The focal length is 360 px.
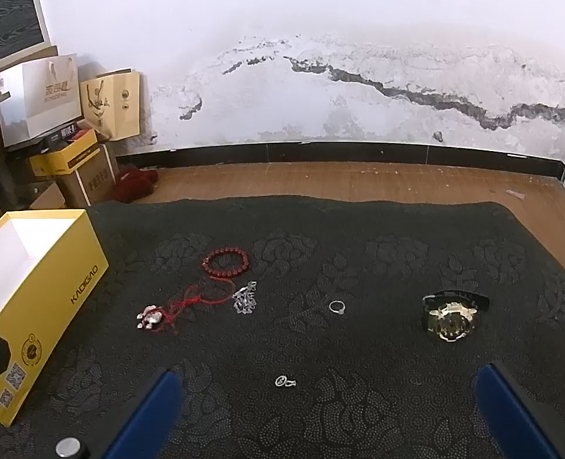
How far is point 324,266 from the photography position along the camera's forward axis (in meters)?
0.483

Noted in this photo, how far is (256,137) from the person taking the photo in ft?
5.765

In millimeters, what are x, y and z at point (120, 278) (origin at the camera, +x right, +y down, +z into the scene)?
(-248, 68, 506)

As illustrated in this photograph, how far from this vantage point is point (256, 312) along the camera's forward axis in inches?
16.87

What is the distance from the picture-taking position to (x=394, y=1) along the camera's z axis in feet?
4.193

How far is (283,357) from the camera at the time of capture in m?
0.371

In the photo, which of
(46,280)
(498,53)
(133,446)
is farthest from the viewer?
(498,53)

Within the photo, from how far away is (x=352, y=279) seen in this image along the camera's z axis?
45.8 cm

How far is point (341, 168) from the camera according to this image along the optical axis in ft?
5.561

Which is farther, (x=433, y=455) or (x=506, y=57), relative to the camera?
(x=506, y=57)

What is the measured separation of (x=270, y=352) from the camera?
1.235 feet

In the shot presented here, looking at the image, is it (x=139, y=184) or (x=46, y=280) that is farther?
(x=139, y=184)

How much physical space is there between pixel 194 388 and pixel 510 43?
5.807 ft

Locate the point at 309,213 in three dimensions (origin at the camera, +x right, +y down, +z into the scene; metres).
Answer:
(0.044, -0.027, 0.594)

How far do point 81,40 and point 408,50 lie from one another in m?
1.636

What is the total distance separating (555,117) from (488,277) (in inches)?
62.15

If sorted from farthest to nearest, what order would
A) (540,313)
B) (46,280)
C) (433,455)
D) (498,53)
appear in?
(498,53), (46,280), (540,313), (433,455)

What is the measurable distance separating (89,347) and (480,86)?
1747mm

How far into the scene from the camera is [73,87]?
4.793ft

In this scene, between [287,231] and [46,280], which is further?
[287,231]

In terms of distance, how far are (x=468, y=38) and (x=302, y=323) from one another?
153.8cm

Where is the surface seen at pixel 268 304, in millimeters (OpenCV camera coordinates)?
(-18, 92, 437)

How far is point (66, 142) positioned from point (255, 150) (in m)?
0.925
